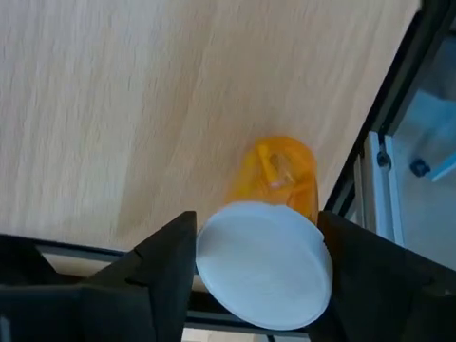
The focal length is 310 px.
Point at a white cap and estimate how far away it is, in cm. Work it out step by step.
Position in the image: (263, 256)
Opposite edges: (198, 266), (332, 266)
Size in the image = 332 − 198 = 134 px
Physical size ≈ 4.1 cm
Depth = focal length × physical size ÷ size in the image = 310 × 4.1 ÷ 134 = 9.5 cm
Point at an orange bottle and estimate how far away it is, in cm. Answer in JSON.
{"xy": [275, 180], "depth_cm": 12.7}
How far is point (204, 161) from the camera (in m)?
0.158
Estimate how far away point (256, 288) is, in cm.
9.4
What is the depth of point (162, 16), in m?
0.128
